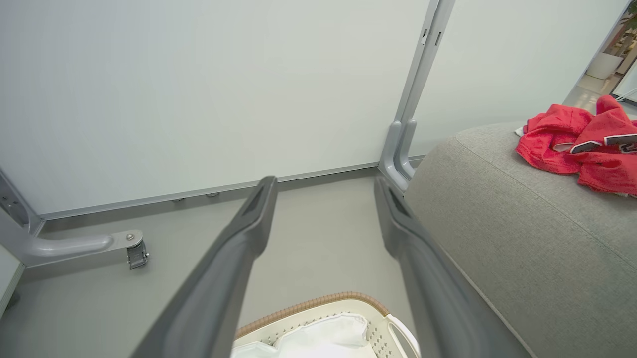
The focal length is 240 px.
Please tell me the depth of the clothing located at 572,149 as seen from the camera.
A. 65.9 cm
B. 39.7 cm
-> B. 39.7 cm
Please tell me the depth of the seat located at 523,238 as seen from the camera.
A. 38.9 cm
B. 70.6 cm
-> A. 38.9 cm
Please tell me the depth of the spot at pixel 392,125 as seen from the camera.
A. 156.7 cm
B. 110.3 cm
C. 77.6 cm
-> C. 77.6 cm
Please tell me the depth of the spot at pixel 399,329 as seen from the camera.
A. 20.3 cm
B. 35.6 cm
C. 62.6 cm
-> B. 35.6 cm
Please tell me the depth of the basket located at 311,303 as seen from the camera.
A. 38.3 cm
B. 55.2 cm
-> A. 38.3 cm
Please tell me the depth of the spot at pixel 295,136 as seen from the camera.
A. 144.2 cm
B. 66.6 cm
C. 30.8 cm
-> B. 66.6 cm
